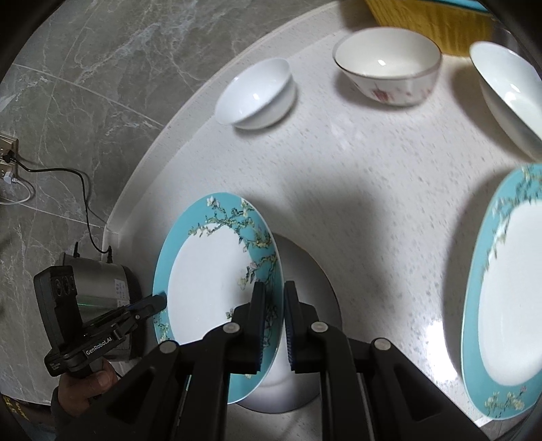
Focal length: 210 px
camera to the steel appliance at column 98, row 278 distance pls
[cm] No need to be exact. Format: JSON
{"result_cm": 31}

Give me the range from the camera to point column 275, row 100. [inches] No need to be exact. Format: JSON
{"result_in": 8}

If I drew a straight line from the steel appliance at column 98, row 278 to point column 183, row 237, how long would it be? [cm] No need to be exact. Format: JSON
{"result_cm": 27}

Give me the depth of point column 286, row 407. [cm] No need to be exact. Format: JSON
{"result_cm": 17}

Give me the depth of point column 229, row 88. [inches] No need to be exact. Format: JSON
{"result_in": 10}

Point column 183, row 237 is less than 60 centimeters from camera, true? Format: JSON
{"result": true}

